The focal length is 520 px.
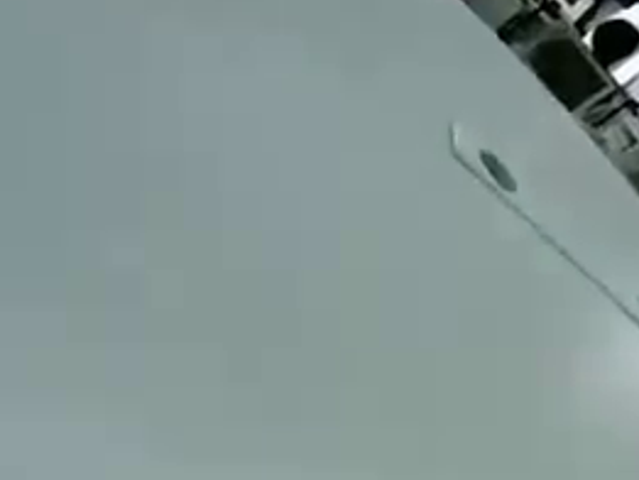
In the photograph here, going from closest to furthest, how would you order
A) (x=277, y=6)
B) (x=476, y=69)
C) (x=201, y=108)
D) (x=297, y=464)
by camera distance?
(x=297, y=464) → (x=201, y=108) → (x=277, y=6) → (x=476, y=69)

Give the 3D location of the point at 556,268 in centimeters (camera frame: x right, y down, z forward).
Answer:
(16.4, 1.8, 33.3)

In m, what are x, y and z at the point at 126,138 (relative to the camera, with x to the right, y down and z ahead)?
(-0.064, -0.033, 0.158)

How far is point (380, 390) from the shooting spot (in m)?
0.16

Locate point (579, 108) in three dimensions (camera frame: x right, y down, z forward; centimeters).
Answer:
(120.2, -67.2, 222.9)

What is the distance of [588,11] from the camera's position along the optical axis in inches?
111.26

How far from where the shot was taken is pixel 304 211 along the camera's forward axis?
19.3cm

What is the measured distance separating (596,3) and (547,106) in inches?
110.26

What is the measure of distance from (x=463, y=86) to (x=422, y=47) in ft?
0.18

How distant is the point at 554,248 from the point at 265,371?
0.930 ft

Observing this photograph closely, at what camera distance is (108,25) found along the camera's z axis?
0.18 meters

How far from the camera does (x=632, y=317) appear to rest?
1.277ft

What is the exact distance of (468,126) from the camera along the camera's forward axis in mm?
389

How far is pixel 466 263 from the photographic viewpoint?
24.8cm

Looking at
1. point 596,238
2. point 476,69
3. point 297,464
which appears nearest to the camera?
point 297,464

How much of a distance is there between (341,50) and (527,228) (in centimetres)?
17.6

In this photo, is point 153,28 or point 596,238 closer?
point 153,28

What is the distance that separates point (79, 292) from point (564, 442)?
0.669 feet

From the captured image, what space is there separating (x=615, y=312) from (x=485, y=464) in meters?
0.27

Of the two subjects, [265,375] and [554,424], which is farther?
[554,424]

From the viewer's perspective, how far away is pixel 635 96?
3040 mm

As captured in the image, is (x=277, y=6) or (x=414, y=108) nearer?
(x=277, y=6)

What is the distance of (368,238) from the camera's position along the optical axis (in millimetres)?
208
